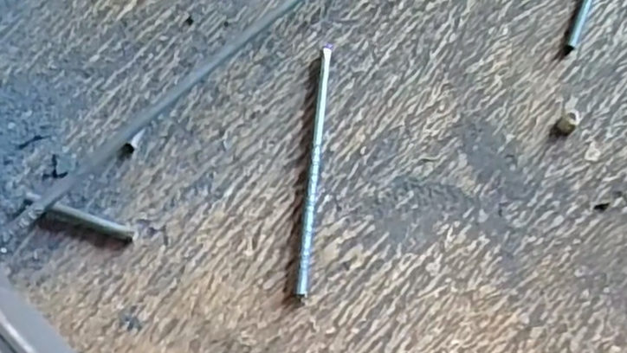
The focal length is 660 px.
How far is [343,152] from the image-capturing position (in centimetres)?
64.9

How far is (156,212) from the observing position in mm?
630

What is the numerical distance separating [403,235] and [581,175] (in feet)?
0.601

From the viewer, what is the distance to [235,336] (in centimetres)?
58.9

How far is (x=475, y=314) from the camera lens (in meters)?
0.595

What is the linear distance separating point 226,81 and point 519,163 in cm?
30.3

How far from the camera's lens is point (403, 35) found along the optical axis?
0.693 metres

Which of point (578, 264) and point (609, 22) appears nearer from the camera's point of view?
point (578, 264)

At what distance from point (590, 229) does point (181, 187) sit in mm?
390

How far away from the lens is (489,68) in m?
0.678

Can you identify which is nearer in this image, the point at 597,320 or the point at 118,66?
the point at 597,320

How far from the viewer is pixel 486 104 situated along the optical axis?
663 mm

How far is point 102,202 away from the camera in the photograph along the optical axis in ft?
2.077

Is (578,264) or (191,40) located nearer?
(578,264)

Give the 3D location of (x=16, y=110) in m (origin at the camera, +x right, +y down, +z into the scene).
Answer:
(-0.301, -0.067, 0.670)

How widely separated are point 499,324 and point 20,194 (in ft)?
1.530

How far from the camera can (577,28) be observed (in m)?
0.686

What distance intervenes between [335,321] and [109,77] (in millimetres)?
340

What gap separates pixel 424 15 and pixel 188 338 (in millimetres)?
406

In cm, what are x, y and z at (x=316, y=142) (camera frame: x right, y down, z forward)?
(0.3, -3.3, 64.5)

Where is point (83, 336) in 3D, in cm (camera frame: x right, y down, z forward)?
(-20.6, 14.4, 59.0)
